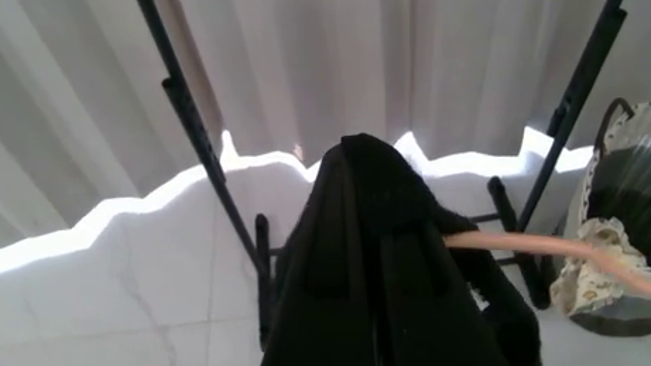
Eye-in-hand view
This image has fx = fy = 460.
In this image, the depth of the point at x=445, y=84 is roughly 129.4 centimetres.
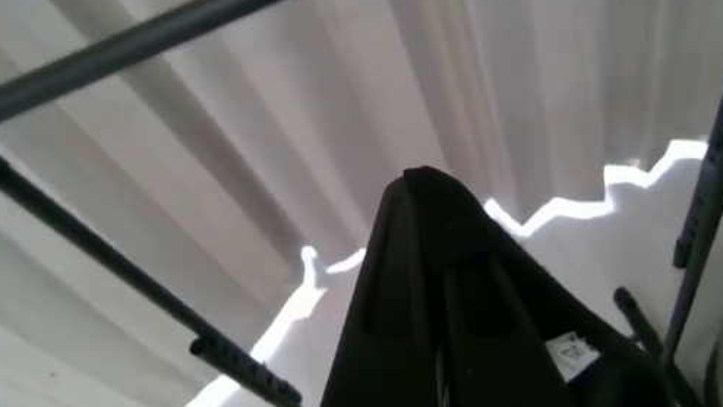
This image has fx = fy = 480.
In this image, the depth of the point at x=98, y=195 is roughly 101.0 centimetres.
